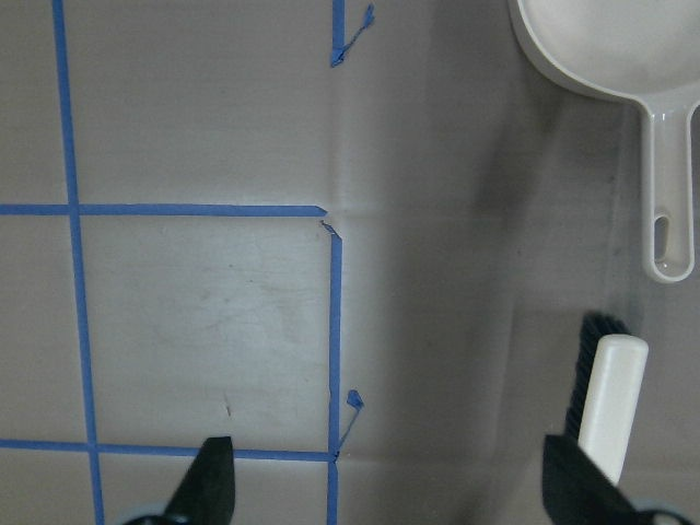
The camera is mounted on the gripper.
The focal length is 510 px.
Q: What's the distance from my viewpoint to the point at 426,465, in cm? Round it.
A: The estimated depth of the point at 426,465 from the camera is 48 centimetres.
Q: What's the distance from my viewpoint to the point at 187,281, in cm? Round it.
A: The estimated depth of the point at 187,281 from the camera is 47 centimetres.
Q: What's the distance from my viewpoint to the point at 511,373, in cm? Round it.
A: The estimated depth of the point at 511,373 from the camera is 46 centimetres.
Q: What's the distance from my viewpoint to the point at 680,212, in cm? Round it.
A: The estimated depth of the point at 680,212 from the camera is 35 centimetres.
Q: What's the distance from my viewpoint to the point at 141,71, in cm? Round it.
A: The estimated depth of the point at 141,71 from the camera is 44 centimetres.
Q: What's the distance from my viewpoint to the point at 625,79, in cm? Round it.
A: The estimated depth of the point at 625,79 from the camera is 41 centimetres.
